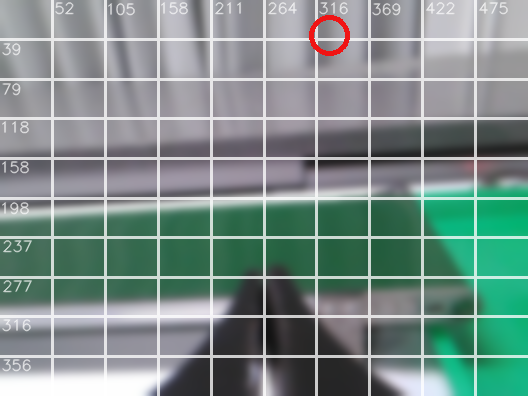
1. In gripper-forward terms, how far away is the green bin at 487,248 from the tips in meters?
0.281 metres
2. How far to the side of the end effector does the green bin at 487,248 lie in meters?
right by 0.237 metres
